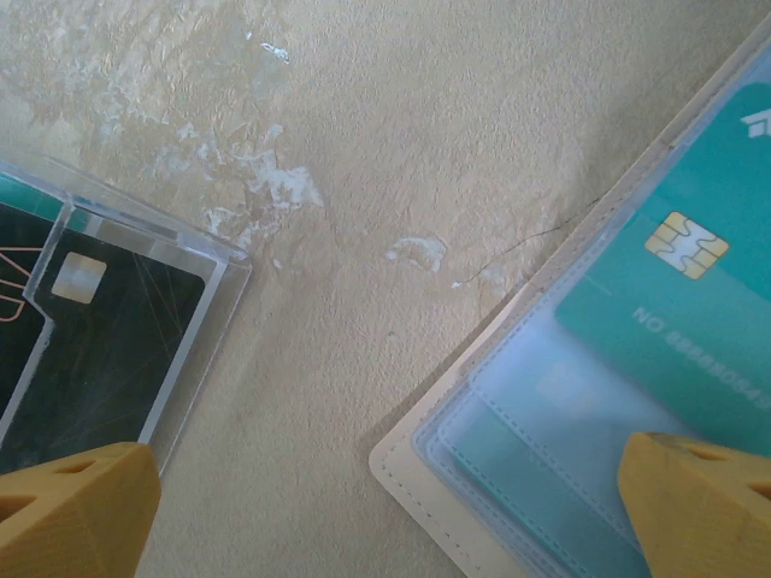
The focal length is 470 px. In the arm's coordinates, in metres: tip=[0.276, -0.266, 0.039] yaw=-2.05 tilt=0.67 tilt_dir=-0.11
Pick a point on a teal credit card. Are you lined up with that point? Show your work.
Teal credit card: at (670, 306)
Where the gripper would land if lowered straight down: (410, 440)
Error right in the image ≈ 0.057 m
Error up in the image ≈ 0.030 m
Image right, in the arm's axes = (cos(yaw), sin(yaw)) = (cos(-2.05), sin(-2.05)) = (-0.461, -0.887)
Image up, in the arm's axes = (-sin(yaw), cos(yaw)) = (0.887, -0.461)
Move = error right × image right + error up × image up = 0.057 × (-0.461, -0.887) + 0.030 × (0.887, -0.461) = (0.000, -0.064) m
Goal = tip + move = (0.276, -0.266) + (0.000, -0.064) = (0.276, -0.330) m
Length of the move = √(0.000² + (-0.064)²) = 0.064 m
Lined up (within 0.02 m)? 0.064 ≥ 0.02, so no
